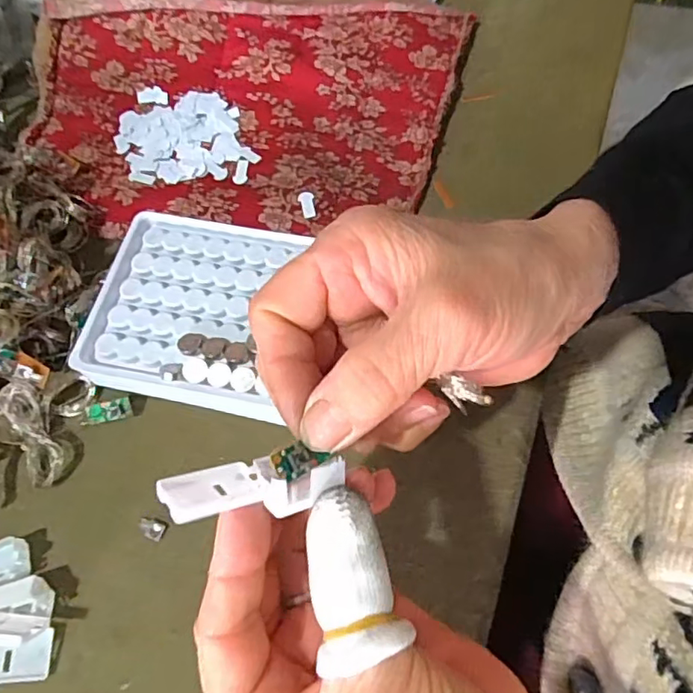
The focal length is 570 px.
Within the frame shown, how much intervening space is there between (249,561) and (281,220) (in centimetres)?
21.3

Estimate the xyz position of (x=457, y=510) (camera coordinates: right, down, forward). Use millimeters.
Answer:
(53, 77, 275)

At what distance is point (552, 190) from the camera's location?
1.195 feet

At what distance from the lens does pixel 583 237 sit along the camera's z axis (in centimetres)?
19.5

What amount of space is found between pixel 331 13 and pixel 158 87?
5.01 inches

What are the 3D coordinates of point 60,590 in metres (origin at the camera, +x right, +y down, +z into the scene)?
(-0.129, 0.110, 0.269)

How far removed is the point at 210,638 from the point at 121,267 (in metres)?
0.20

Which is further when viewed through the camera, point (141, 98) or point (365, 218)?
point (141, 98)

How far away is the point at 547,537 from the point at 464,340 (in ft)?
0.87

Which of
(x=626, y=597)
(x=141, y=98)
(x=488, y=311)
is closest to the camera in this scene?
(x=488, y=311)

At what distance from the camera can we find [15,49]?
398 mm

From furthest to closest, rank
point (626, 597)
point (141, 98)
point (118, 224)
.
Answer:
1. point (141, 98)
2. point (118, 224)
3. point (626, 597)

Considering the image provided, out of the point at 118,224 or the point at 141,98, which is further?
the point at 141,98

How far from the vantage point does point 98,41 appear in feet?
1.21

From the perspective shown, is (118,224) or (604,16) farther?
(604,16)

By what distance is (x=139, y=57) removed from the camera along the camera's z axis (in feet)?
1.23

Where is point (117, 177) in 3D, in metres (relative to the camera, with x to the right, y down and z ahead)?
(-0.146, -0.108, 0.360)

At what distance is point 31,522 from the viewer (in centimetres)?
28.2

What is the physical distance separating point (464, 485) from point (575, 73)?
30.2 centimetres

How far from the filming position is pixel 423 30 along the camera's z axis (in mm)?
382

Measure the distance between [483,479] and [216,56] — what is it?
0.32m

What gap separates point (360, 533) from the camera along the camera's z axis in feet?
0.57

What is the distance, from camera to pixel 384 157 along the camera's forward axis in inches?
13.76
